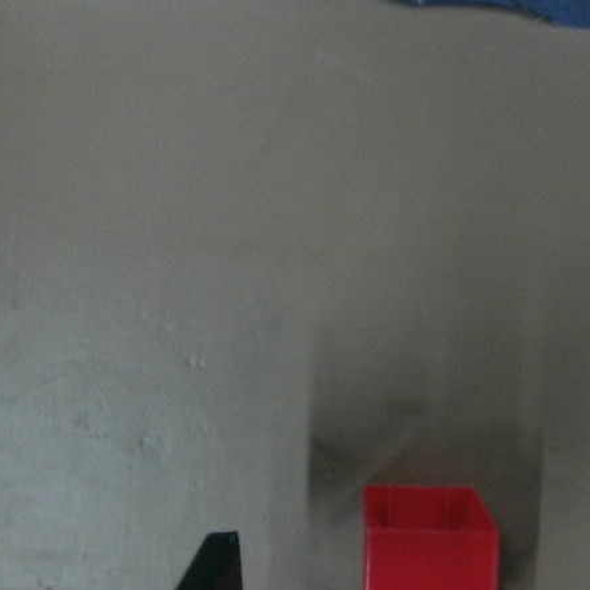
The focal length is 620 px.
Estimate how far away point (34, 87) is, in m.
0.161
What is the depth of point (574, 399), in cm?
17.4
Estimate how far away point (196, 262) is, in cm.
16.6
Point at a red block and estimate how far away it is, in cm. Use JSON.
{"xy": [433, 539], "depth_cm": 14.2}
